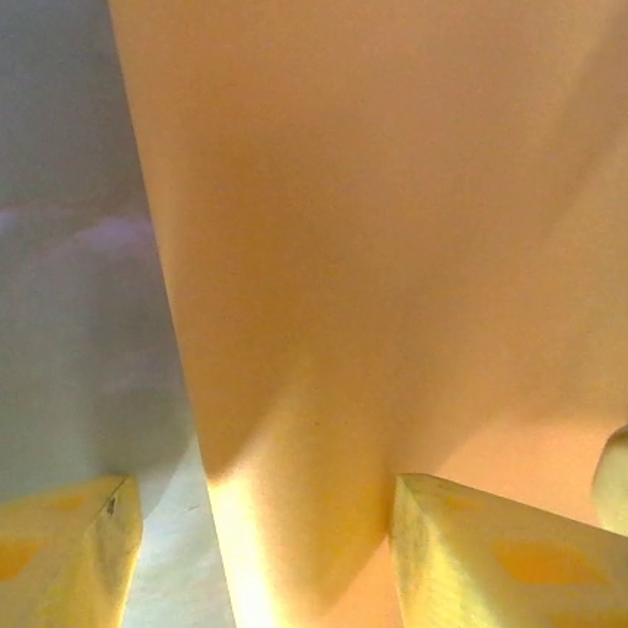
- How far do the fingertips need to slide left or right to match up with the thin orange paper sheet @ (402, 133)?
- Right by 0.8 inches.
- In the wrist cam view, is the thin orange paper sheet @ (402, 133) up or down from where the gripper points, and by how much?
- Up by 2.0 inches.
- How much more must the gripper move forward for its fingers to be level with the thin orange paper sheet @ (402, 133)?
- 0.7 inches.
